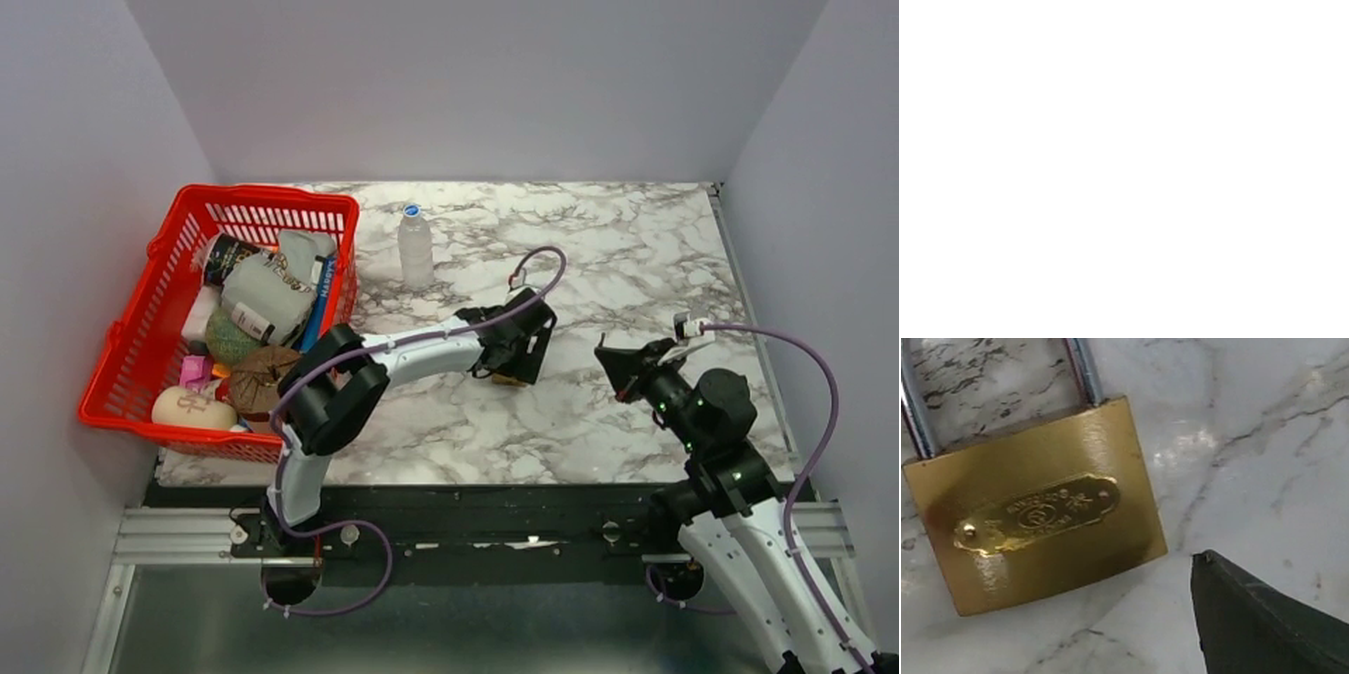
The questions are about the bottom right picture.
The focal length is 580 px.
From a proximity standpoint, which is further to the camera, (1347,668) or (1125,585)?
(1125,585)

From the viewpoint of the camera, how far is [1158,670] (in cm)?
20.5

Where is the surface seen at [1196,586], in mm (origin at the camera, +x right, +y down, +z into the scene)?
(18, 20, 150)

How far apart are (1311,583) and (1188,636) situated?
0.046 metres

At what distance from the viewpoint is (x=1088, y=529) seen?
16.7 cm

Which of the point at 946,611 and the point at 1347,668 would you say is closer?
the point at 1347,668

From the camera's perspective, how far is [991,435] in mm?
168

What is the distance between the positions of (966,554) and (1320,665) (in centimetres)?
11.0

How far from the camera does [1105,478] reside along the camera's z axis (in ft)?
0.533

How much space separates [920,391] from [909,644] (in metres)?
0.083

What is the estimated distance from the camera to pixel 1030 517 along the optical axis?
16.2cm

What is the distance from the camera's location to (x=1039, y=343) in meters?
0.164

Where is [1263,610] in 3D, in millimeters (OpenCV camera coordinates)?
(24, 18, 103)

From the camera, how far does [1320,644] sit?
3.49 inches

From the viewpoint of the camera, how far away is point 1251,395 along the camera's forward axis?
180mm

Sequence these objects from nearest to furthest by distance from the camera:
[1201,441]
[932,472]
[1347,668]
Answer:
[1347,668]
[932,472]
[1201,441]

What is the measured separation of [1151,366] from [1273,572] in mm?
82

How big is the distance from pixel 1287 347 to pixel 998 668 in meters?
0.139

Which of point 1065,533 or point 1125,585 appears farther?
point 1125,585

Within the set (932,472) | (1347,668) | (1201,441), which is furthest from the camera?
(1201,441)

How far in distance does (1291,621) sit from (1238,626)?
1.7 centimetres

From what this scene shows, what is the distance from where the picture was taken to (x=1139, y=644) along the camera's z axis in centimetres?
20.0

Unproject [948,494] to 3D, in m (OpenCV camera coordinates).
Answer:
(-0.049, -0.003, 0.157)
